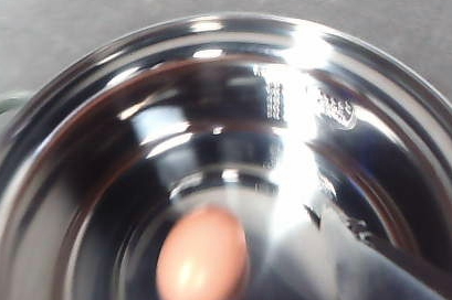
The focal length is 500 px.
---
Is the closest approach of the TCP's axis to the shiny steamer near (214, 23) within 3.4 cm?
no
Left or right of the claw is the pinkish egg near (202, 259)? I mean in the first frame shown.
right
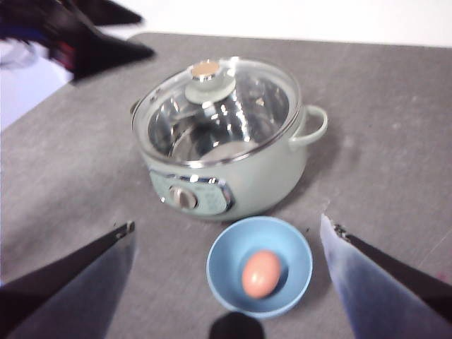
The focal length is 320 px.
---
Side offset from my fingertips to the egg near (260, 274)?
right by 3.4 cm
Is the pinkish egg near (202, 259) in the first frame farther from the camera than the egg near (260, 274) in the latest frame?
no
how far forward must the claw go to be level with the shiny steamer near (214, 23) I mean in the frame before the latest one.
13.3 cm
